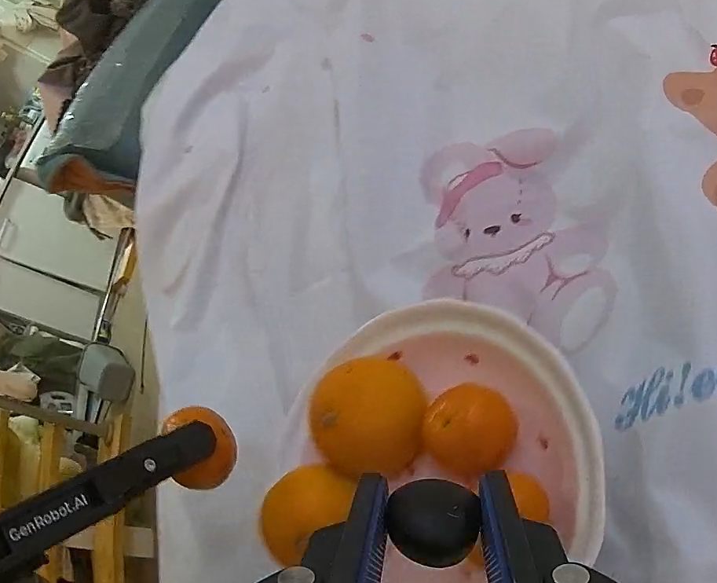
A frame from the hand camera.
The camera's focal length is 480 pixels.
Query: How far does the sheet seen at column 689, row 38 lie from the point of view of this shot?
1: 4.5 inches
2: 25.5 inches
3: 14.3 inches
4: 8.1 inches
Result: 4
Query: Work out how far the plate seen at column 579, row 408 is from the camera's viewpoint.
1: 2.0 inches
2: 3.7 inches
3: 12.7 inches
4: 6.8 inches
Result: 4
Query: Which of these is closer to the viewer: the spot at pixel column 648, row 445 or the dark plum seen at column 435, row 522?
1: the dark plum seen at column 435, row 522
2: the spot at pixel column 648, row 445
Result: 1
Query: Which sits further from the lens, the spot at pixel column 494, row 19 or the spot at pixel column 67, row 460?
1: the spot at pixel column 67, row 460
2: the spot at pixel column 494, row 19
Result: 1
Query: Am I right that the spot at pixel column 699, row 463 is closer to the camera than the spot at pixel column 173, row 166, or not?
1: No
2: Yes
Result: 2
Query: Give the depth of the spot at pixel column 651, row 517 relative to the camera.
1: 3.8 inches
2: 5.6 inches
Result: 2
